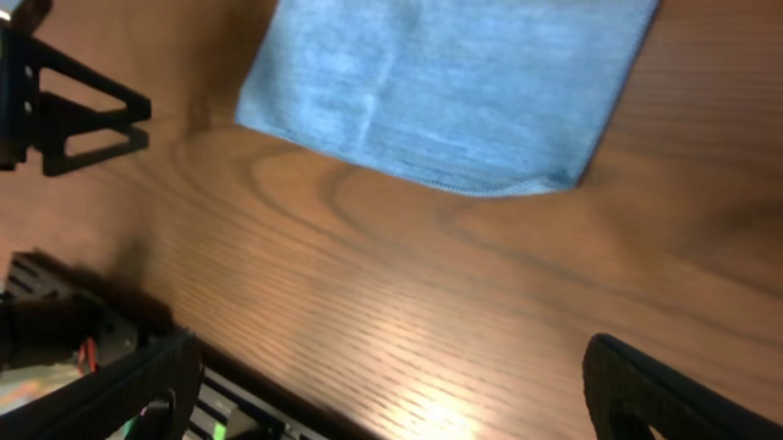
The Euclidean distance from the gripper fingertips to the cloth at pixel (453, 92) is twenty-one centimetres.
